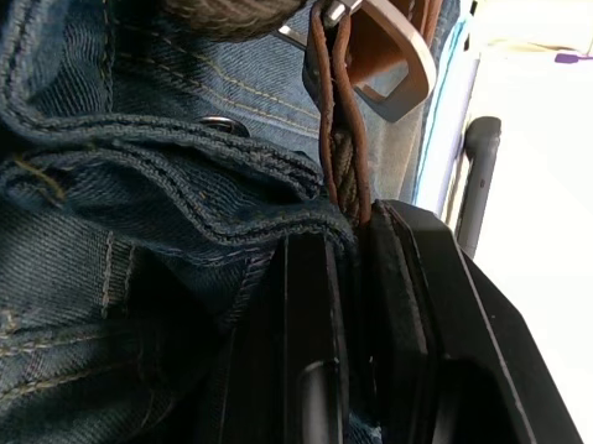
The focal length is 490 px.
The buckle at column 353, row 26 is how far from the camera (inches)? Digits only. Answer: 3.6
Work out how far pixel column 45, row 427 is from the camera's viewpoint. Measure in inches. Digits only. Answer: 3.0
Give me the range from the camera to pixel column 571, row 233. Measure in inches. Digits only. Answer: 25.8
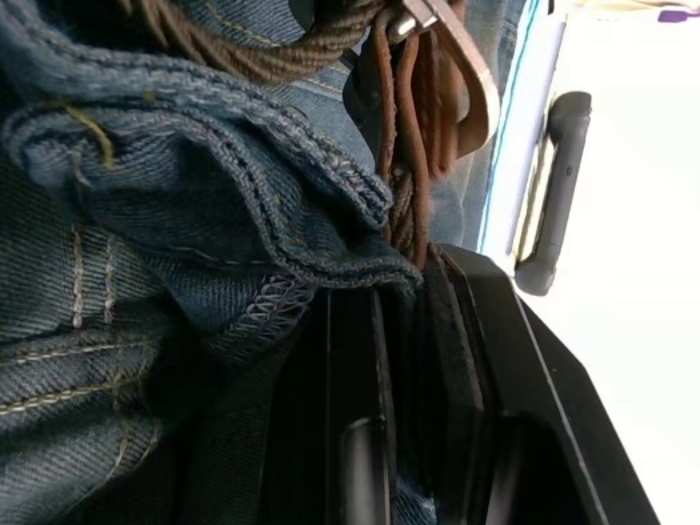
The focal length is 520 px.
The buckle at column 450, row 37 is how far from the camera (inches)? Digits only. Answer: 3.0
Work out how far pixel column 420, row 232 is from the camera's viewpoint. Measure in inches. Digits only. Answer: 3.1
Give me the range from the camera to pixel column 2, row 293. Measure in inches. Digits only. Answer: 2.8
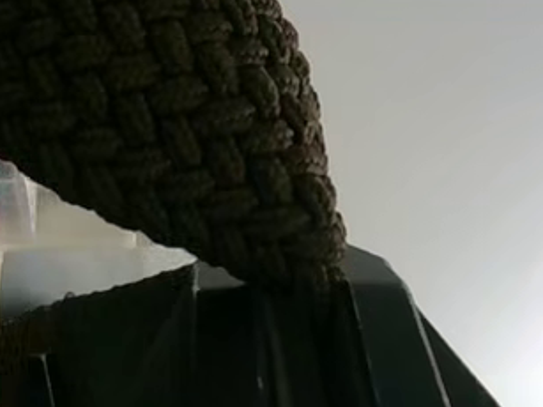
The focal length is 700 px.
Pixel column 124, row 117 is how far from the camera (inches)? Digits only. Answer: 2.9
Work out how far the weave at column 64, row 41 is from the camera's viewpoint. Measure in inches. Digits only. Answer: 3.0
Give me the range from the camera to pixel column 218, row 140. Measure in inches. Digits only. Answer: 3.0
